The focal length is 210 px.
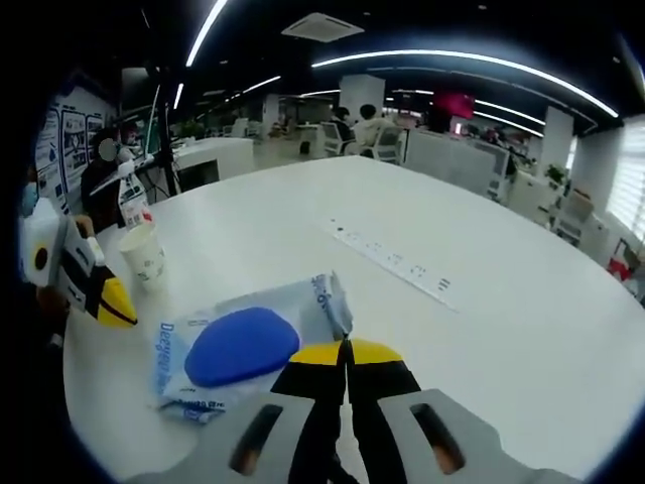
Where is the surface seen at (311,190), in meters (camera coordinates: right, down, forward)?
(-0.088, -0.144, 0.538)

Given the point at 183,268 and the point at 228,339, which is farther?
the point at 183,268

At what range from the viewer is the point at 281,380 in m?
0.07

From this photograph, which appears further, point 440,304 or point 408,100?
point 408,100

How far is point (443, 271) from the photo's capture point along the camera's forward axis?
0.30 meters

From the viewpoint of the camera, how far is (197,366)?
11.7 centimetres

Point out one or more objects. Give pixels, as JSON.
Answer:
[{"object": "paper cup", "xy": [144, 254]}]

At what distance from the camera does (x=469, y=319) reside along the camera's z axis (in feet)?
0.74

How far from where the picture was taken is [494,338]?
197 millimetres

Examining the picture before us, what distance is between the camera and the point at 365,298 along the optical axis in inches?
9.85

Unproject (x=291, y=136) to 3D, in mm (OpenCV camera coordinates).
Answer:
(-1330, -2683, 4674)

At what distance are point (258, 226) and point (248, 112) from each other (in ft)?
18.31

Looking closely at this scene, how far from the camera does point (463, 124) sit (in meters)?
2.44

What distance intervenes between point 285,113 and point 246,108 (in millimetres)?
1079

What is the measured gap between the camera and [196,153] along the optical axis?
141.9 centimetres

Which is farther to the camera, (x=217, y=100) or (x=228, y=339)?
(x=217, y=100)

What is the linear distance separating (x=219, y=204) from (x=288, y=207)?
18.7 centimetres

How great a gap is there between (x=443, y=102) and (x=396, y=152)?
1136 mm
